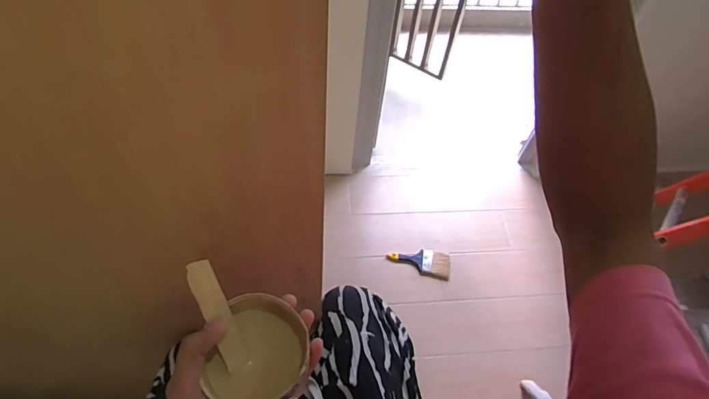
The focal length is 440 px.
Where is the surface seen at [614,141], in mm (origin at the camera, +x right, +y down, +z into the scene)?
(167, -37, 283)

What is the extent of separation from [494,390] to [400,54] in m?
1.463

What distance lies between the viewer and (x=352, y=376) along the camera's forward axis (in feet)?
2.124

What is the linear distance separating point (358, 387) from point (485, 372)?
3.244ft

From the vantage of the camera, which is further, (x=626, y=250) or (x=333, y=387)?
(x=333, y=387)

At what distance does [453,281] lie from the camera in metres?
1.631

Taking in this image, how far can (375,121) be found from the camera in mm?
1744

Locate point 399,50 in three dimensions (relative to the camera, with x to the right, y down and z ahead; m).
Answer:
(0.210, -0.699, 2.065)

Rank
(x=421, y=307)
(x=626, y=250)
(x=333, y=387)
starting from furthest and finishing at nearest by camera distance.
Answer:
(x=421, y=307) → (x=333, y=387) → (x=626, y=250)

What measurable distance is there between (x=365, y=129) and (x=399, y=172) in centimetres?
27.5

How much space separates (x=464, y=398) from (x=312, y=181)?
4.309 feet

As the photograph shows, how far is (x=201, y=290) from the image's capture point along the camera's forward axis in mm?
336

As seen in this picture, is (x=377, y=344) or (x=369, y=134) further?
(x=369, y=134)

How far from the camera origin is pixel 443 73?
79.03 inches

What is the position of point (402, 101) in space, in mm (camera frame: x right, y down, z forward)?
(236, -480, 2158)

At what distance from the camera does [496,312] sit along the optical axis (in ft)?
4.993

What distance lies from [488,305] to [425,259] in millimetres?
272

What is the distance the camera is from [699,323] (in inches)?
63.75

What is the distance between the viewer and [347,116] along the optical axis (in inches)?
62.35

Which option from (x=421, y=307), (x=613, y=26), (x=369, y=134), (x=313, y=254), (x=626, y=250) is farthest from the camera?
(x=369, y=134)

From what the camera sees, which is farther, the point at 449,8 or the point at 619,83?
the point at 449,8

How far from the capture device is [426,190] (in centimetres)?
179.1

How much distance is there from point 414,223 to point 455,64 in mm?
772
